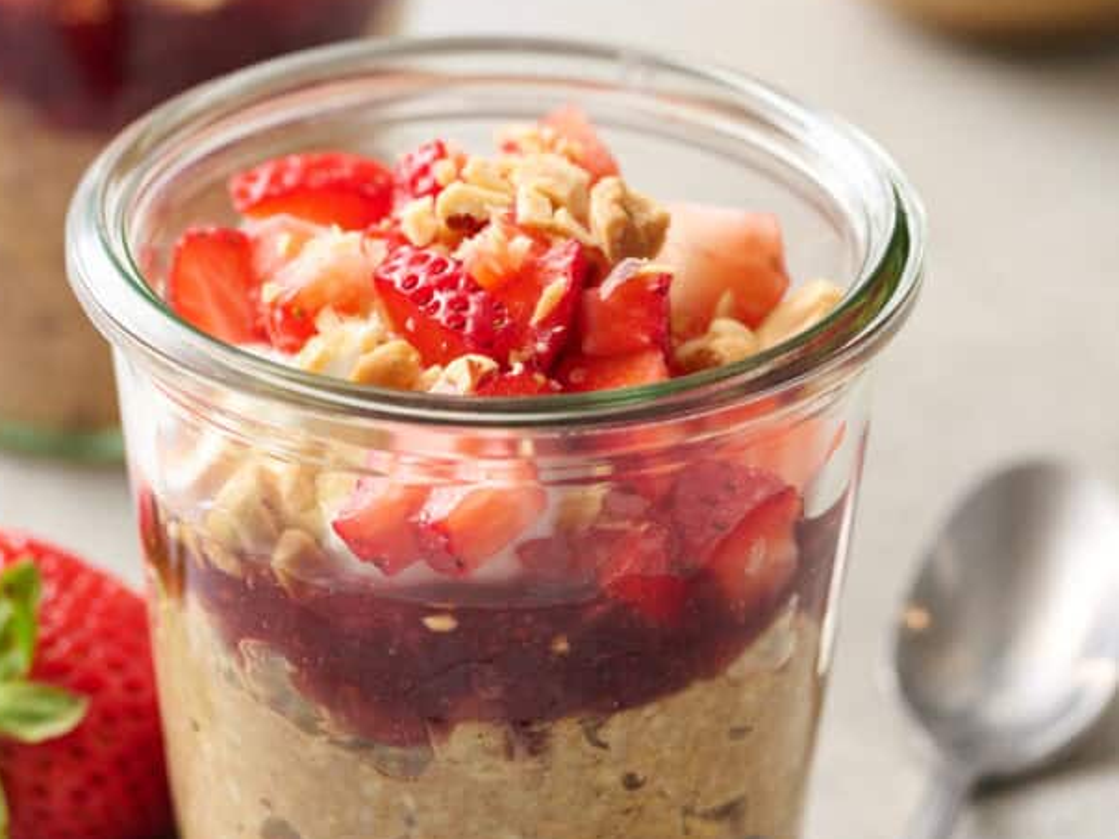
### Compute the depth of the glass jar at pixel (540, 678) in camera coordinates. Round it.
Approx. 43 cm

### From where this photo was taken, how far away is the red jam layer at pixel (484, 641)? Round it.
Approx. 42 cm

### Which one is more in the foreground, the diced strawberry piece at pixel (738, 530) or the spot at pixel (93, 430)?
The diced strawberry piece at pixel (738, 530)

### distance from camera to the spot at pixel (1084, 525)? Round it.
Approx. 53 cm

